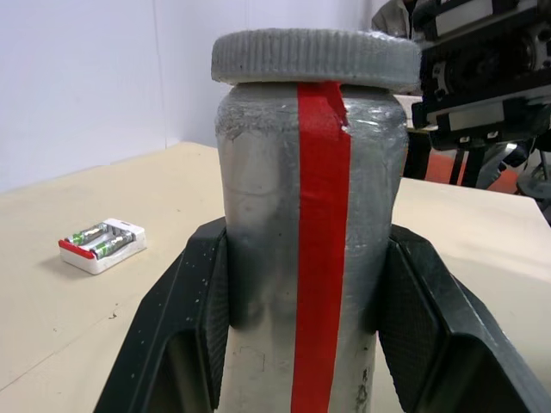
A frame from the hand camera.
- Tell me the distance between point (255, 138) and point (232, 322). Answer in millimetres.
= 47
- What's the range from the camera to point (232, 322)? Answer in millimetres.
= 85
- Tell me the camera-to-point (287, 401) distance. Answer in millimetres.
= 81
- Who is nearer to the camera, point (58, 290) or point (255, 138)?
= point (255, 138)
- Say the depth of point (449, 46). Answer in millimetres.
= 122
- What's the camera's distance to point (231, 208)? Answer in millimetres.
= 77
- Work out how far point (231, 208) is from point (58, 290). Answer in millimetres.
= 307
